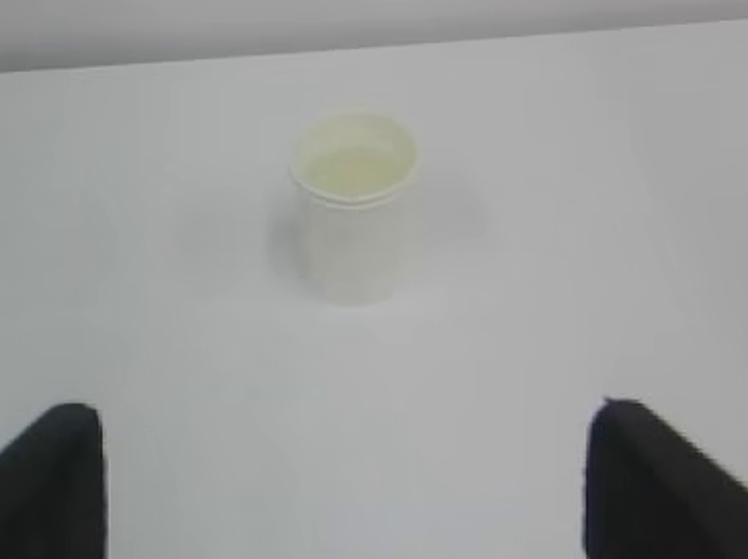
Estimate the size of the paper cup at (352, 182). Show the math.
Actual size ≈ 9.9 cm
Opposite edges: (340, 301), (359, 114)
Apparent size = √((359 - 340)² + (301 - 114)²) = 188 px
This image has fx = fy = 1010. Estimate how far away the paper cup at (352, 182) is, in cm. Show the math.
Distance from the camera = focal length · actual size / apparent size = 1010 · 9.9 / 188 = 53.2 cm
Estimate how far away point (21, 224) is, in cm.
59.1
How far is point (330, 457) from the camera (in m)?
0.463
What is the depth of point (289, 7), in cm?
75.4
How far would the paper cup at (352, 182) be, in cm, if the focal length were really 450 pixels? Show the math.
Distance from the camera = focal length · actual size / apparent size = 450 · 9.9 / 188 = 23.7 cm
